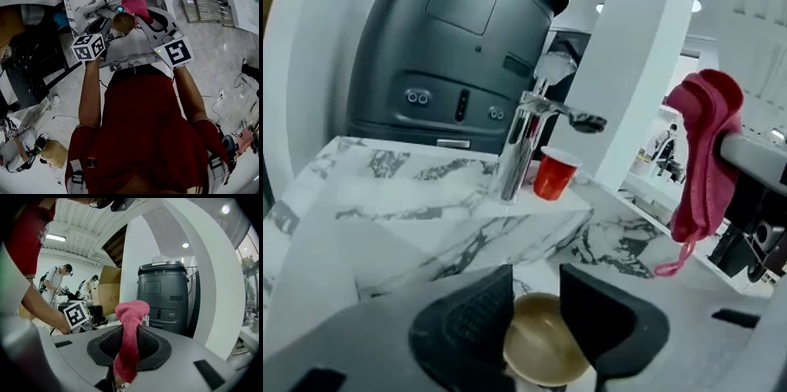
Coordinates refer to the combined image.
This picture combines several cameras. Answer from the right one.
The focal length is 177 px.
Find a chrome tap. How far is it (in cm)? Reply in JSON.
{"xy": [516, 146], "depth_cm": 21.8}
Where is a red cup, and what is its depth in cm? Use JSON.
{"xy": [555, 172], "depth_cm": 27.8}
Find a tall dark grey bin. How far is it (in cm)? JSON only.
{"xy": [458, 34], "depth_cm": 33.3}
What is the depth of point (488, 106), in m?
0.498
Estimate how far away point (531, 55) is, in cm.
51.1
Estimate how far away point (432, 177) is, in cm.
22.2
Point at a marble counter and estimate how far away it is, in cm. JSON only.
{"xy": [406, 220], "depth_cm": 15.0}
